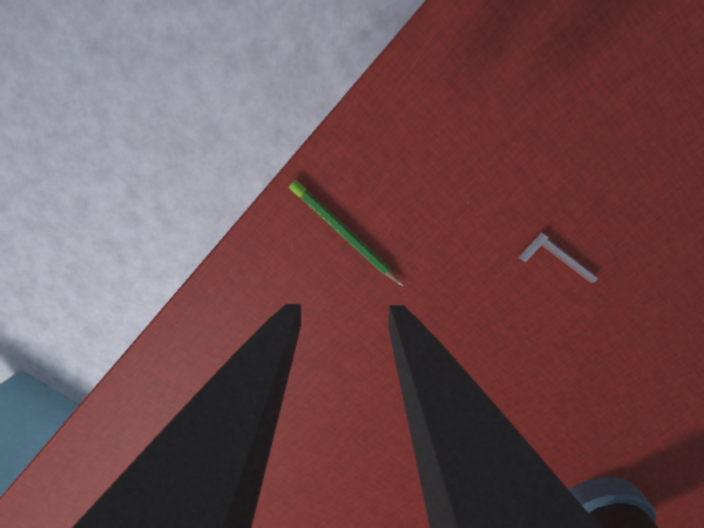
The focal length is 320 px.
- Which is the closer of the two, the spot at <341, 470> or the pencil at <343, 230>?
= pencil at <343, 230>
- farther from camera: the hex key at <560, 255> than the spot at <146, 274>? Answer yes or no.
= No.
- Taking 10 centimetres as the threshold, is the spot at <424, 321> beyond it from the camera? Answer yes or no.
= Yes.
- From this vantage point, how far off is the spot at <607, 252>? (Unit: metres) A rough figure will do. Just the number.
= 0.24
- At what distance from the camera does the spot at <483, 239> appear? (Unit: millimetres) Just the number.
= 241
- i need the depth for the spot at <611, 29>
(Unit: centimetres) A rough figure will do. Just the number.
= 20
